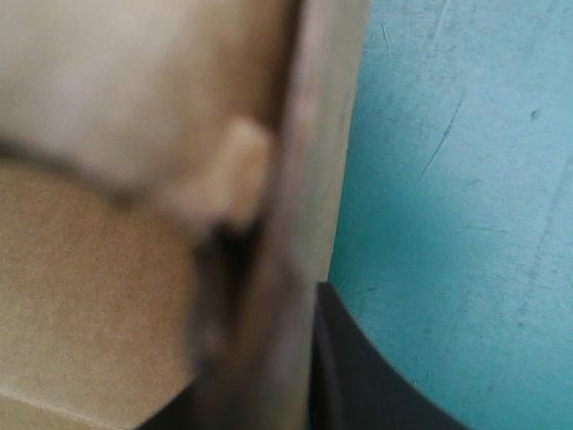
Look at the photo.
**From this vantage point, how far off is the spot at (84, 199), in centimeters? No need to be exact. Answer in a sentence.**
From the lens, the spot at (84, 199) is about 22 centimeters away.

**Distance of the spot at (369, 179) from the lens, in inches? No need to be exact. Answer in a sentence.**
The range from the camera to the spot at (369, 179) is 10 inches.

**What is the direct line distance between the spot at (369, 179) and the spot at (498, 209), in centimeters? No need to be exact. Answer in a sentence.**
Taking depth into account, the spot at (369, 179) and the spot at (498, 209) are 6 centimeters apart.

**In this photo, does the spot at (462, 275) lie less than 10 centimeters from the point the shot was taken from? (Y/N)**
N.

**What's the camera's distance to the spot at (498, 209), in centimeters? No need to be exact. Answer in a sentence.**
The distance between the lens and the spot at (498, 209) is 23 centimeters.

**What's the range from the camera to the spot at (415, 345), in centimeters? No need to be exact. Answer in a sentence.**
In camera coordinates, the spot at (415, 345) has a depth of 24 centimeters.

